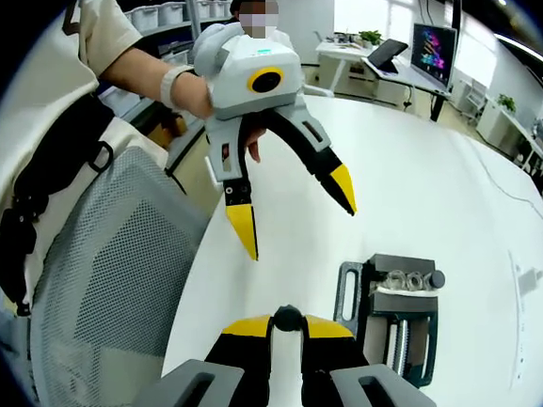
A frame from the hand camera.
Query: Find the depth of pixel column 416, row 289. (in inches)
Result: about 5.5 in
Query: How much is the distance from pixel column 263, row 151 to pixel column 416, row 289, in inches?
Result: about 12.6 in
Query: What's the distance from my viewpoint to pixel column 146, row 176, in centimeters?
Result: about 21.1 cm
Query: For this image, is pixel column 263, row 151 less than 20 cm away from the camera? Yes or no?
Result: no
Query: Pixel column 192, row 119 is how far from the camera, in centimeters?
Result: about 173.9 cm
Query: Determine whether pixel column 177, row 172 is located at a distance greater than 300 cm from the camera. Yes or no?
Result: no
